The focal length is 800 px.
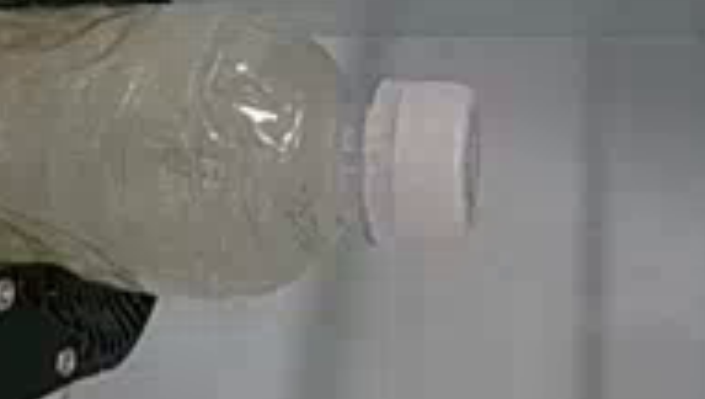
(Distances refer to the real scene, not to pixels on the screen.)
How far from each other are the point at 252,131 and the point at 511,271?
167 mm

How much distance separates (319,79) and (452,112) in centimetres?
2.5

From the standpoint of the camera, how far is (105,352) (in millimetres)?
167

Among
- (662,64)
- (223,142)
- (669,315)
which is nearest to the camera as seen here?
(223,142)

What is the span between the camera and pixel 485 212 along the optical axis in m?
0.29

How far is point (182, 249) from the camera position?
14.7 centimetres

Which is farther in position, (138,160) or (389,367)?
(389,367)

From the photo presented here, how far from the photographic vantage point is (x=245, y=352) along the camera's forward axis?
295mm

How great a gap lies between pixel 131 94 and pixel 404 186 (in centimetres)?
5.0

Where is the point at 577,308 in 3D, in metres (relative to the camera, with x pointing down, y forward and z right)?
(0.037, 0.275, 0.078)

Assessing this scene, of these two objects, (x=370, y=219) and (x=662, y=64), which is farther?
(x=662, y=64)

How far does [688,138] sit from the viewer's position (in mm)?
286

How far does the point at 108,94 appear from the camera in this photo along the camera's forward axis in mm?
142

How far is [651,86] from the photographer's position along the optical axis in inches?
11.62

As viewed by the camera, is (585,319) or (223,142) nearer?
(223,142)

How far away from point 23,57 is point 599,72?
221 mm

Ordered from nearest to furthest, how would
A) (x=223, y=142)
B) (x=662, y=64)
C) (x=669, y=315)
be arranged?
(x=223, y=142), (x=669, y=315), (x=662, y=64)

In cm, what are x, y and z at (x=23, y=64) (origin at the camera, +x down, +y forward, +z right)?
(-2.4, 14.6, -5.8)

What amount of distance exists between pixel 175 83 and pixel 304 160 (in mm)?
26

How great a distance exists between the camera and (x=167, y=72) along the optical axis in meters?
0.14

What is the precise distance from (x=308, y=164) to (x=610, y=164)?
0.588 ft

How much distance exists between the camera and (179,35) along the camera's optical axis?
146 mm

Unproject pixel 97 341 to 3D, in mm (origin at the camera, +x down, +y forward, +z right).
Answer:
(27, 165, -49)
